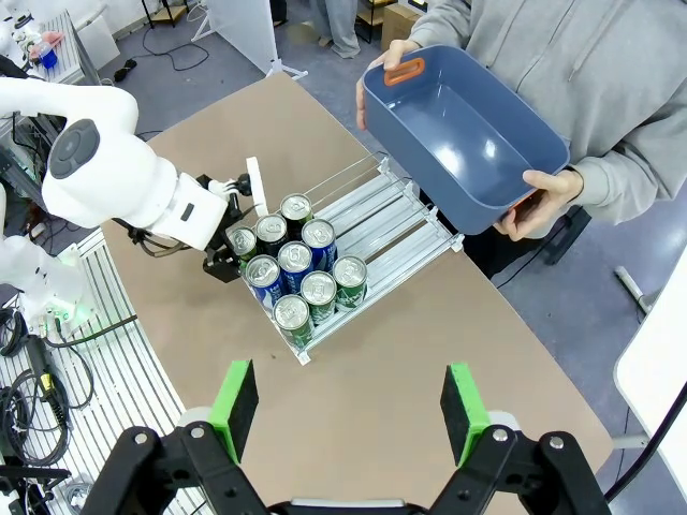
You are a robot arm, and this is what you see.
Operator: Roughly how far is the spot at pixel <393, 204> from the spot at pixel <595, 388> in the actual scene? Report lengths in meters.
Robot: 1.485 meters
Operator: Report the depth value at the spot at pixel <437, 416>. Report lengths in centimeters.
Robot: 61.4 centimeters
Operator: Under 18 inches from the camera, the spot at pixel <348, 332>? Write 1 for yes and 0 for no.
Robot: 0
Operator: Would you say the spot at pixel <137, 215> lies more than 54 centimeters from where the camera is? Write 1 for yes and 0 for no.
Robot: 0
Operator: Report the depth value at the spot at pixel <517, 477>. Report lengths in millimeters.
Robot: 87 millimeters
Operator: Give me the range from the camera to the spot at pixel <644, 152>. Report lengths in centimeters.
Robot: 44.1 centimeters
